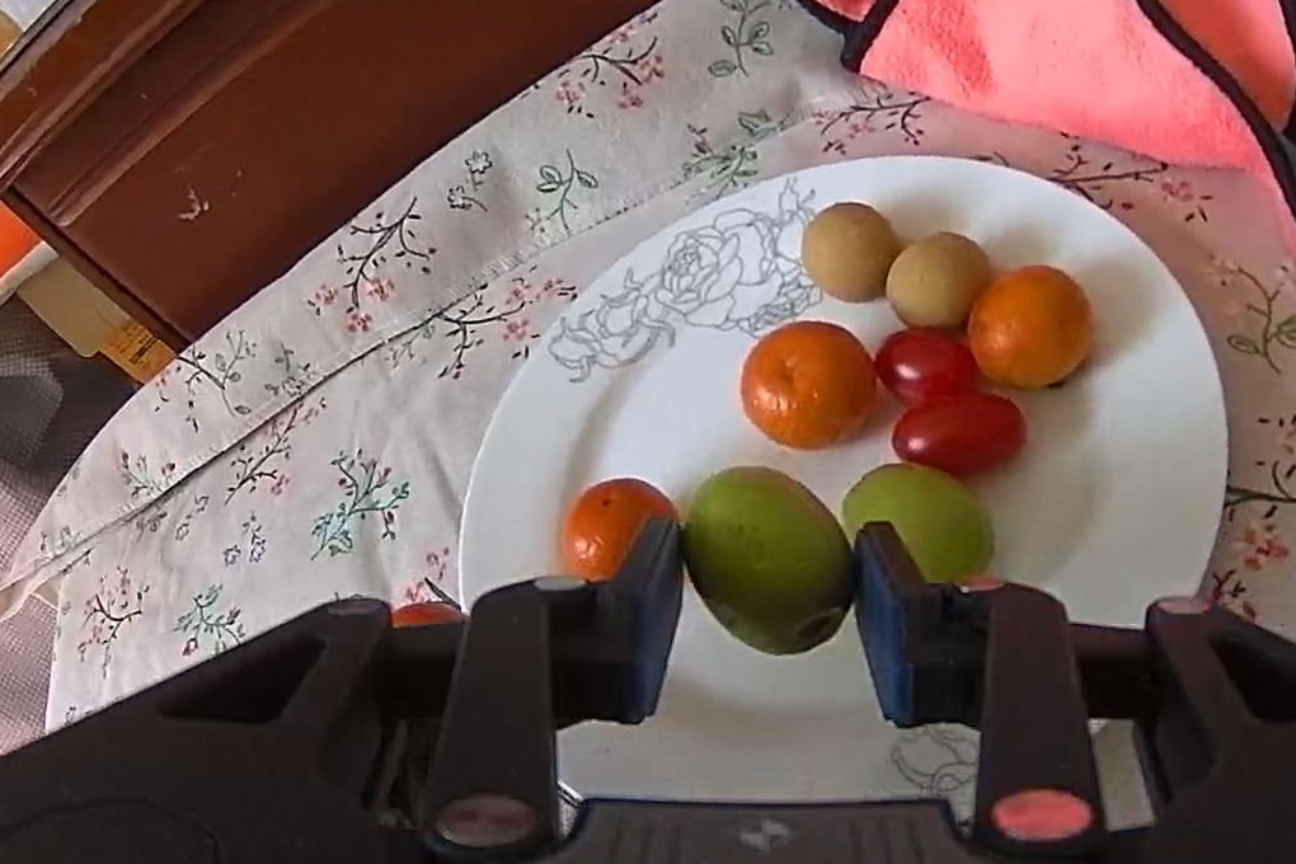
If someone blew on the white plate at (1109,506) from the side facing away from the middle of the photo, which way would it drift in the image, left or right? left
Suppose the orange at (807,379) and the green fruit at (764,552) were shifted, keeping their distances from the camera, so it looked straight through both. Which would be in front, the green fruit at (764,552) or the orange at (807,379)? the green fruit
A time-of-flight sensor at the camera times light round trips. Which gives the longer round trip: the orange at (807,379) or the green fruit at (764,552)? the orange
